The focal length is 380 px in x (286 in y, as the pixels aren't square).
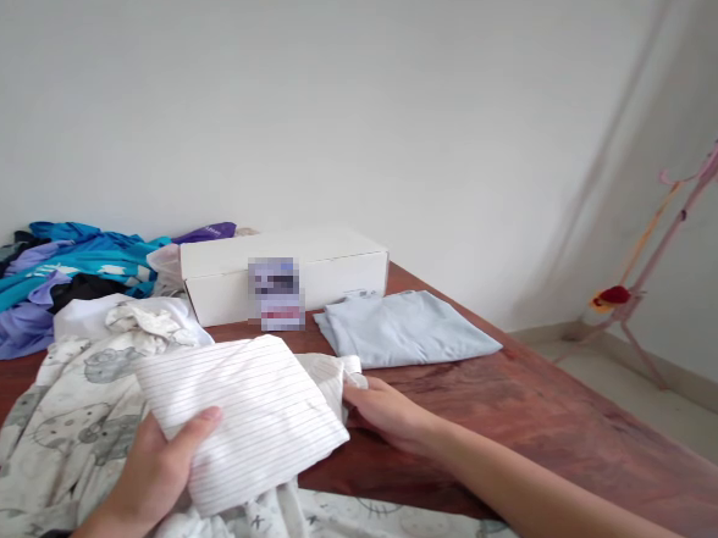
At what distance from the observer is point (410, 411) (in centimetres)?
33.8

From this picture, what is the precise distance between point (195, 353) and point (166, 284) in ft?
1.545

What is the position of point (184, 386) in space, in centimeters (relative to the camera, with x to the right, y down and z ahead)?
(-13.9, 12.4, 26.8)

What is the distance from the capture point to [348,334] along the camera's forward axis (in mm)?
540

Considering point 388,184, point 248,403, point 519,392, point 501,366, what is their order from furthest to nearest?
point 388,184
point 501,366
point 519,392
point 248,403

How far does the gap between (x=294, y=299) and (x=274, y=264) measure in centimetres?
7.9

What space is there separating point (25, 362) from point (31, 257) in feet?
0.996

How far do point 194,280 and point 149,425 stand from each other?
1.162 ft

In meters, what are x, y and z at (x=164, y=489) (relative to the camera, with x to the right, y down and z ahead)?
(-0.130, 0.199, 0.210)

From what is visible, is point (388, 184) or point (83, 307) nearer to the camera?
point (83, 307)

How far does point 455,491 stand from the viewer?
333 mm

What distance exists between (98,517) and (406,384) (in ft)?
1.209

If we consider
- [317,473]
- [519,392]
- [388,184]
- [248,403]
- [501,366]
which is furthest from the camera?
[388,184]

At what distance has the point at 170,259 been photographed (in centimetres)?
68.0

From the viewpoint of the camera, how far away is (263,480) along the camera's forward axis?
254 mm

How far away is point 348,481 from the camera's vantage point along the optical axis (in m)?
0.329

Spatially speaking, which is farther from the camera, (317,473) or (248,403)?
(317,473)

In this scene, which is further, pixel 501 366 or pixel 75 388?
pixel 501 366

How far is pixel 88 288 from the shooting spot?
1.934 ft

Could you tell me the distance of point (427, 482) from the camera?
34.0cm

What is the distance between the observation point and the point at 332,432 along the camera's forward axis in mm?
312

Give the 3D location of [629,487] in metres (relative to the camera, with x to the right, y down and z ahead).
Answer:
(0.237, 0.260, 0.363)

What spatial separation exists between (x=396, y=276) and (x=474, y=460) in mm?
569
